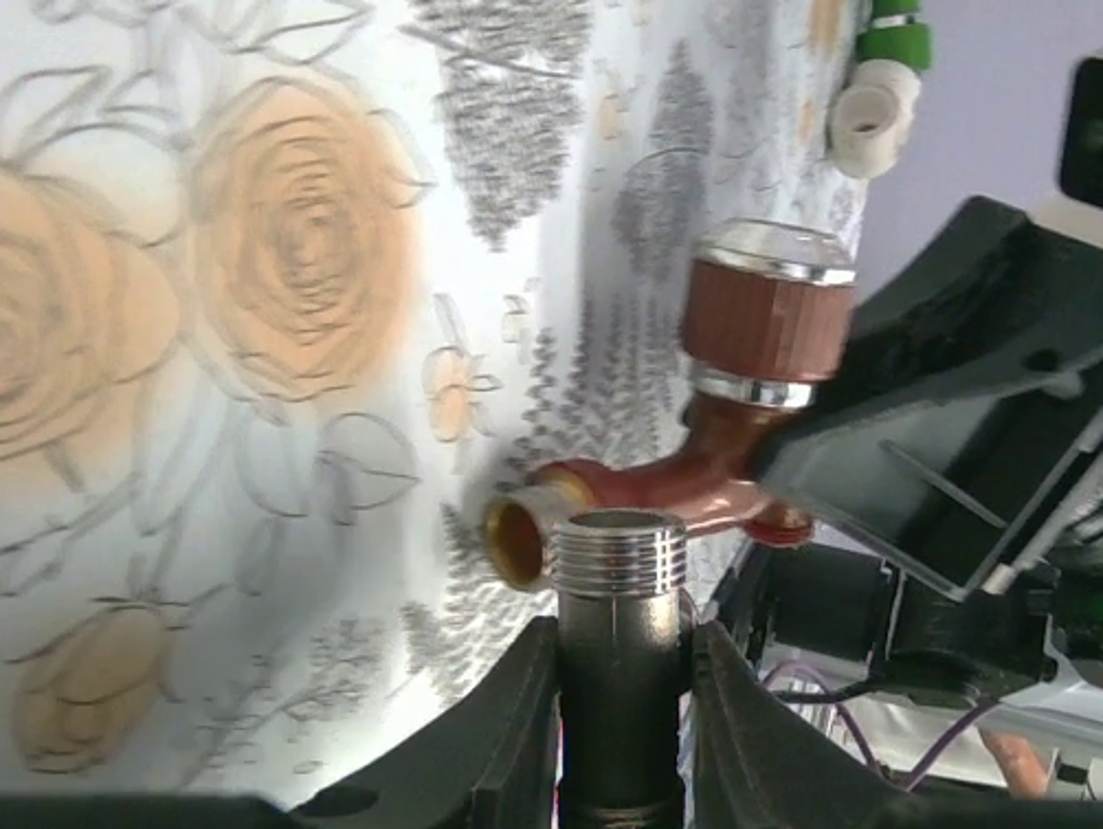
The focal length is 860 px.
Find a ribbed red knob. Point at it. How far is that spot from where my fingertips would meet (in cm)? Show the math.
Where the fingertips would meet: at (622, 637), depth ≈ 14.9 cm
Ribbed red knob: at (767, 311), depth ≈ 17.7 cm
Forward = object depth − fingertip depth = 17.7 − 14.9 = 2.8 cm
Right of the fingertips ≈ 2.9 cm
Down from the fingertips ≈ -6.4 cm
Straight-line distance = √(forward² + right² + down²) = √(2.8² + 2.9² + (-6.4)²) = 7.6 cm
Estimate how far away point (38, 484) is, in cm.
8.0
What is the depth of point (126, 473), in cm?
8.9
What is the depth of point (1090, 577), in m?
0.328
